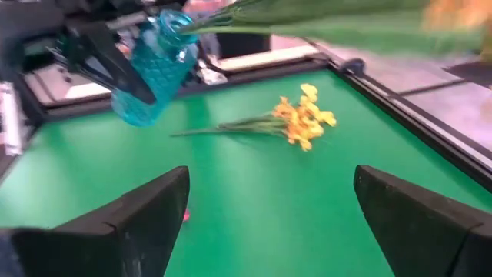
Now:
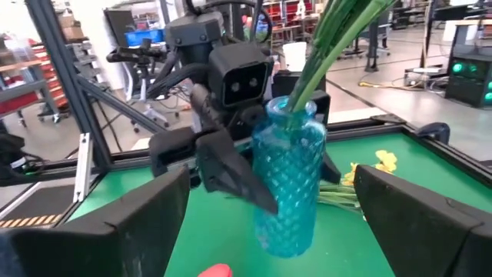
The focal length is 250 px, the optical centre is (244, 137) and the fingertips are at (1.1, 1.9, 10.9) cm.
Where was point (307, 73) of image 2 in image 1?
[212, 21]
